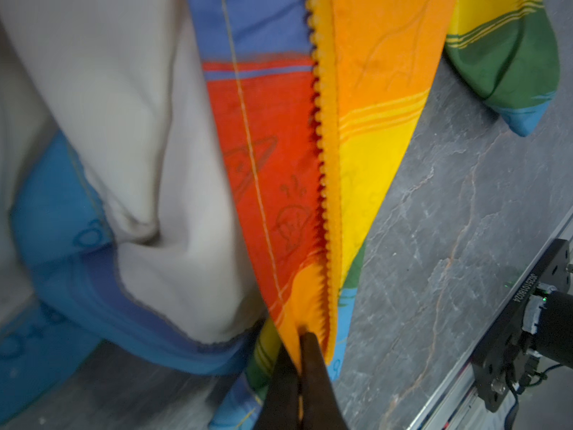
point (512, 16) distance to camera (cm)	13.6
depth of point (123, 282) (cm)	7.5
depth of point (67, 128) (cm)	6.5
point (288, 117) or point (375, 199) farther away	point (375, 199)
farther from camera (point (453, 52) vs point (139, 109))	point (453, 52)
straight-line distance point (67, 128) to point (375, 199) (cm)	10.1
